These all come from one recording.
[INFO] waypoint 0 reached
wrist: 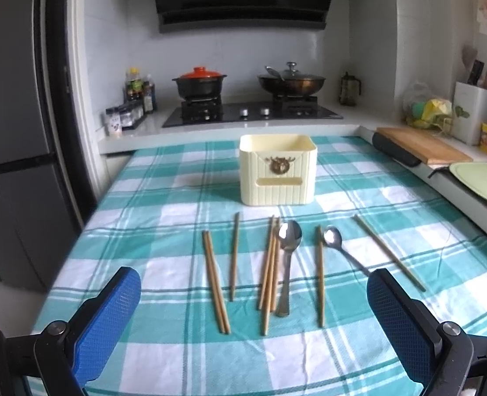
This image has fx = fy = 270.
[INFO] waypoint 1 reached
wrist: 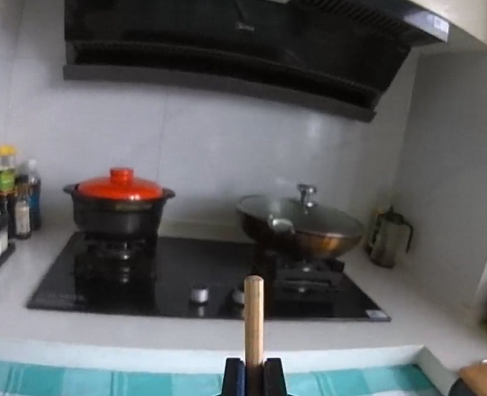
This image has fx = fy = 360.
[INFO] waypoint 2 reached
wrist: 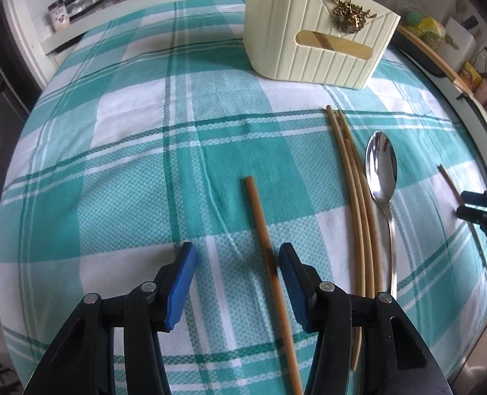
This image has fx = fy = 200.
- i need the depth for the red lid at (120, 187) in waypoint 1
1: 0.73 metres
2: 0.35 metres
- 1
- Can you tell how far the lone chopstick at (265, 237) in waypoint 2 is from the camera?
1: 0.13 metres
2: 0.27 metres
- 1
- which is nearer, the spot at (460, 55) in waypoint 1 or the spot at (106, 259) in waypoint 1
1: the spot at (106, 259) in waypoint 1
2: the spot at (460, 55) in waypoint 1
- 1
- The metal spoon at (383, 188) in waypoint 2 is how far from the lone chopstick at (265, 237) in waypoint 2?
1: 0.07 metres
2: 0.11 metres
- 2
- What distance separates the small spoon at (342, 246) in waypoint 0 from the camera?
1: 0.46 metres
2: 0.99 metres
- 1
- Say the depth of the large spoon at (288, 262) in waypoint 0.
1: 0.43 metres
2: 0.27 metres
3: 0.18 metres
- 1
